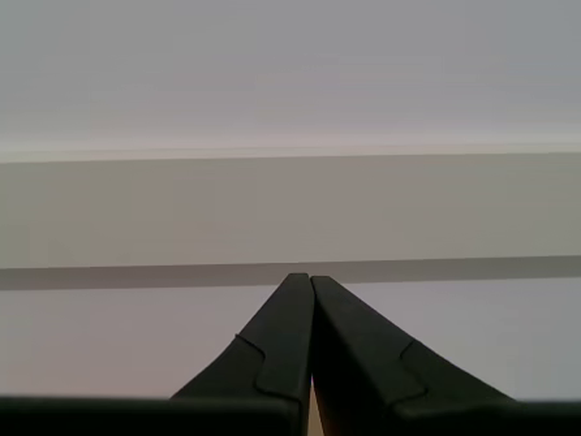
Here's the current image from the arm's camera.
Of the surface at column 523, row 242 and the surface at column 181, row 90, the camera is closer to the surface at column 181, row 90.
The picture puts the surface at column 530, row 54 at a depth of 36.5 centimetres.
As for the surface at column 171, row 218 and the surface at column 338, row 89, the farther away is the surface at column 171, row 218.
